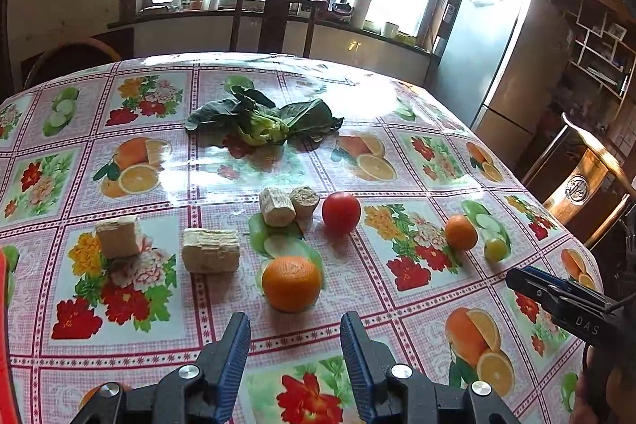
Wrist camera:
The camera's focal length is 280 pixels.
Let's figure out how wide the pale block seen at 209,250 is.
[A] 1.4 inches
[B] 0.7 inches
A
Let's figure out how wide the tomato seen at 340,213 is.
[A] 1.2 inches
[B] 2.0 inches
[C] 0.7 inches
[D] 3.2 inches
A
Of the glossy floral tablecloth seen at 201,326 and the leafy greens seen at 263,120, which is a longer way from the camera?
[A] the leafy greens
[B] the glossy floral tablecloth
A
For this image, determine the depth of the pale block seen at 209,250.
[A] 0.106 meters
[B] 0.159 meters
B
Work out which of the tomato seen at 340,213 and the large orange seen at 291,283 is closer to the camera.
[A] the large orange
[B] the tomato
A
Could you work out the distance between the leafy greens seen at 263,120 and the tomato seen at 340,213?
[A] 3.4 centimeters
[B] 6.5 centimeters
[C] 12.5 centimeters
C
